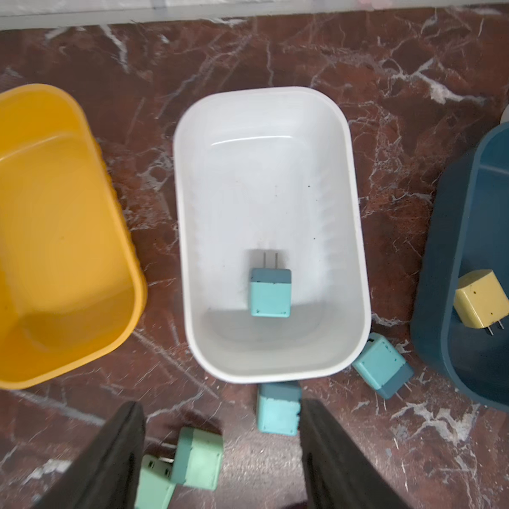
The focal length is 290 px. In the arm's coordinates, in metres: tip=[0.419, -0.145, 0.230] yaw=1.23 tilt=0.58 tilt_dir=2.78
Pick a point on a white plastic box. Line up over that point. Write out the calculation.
White plastic box: pixel (262, 145)
Spot straight below the gripper: (218, 326)
Offset right in the image ≈ 0.051 m
Offset up in the image ≈ 0.188 m
Image right, in the arm's axes = (cos(yaw), sin(yaw)) = (cos(1.23), sin(1.23)) = (0.334, 0.942)
Image up, in the arm's axes = (-sin(yaw), cos(yaw)) = (-0.942, 0.334)
Move = offset right × image right + offset up × image up = 0.051 × (0.334, 0.942) + 0.188 × (-0.942, 0.334) = (-0.160, 0.111) m
New position = tip + move = (0.419, -0.145) + (-0.160, 0.111) = (0.259, -0.034) m
Distance to move = √((-0.160)² + 0.111²) = 0.195 m
Lined up before the move (within 0.02 m)? 0.195 ≥ 0.02, so no
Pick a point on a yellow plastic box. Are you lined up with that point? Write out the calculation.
Yellow plastic box: pixel (33, 248)
Spot straight below the gripper: (218, 326)
Offset right in the image ≈ -0.205 m
Offset up in the image ≈ 0.080 m
Image right, in the arm's axes = (cos(yaw), sin(yaw)) = (cos(1.23), sin(1.23)) = (0.334, 0.942)
Image up, in the arm's axes = (-sin(yaw), cos(yaw)) = (-0.942, 0.334)
Move = offset right × image right + offset up × image up = -0.205 × (0.334, 0.942) + 0.080 × (-0.942, 0.334) = (-0.144, -0.166) m
New position = tip + move = (0.419, -0.145) + (-0.144, -0.166) = (0.275, -0.311) m
Distance to move = √((-0.144)² + (-0.166)²) = 0.220 m
Lined up (within 0.02 m)? 0.220 ≥ 0.02, so no
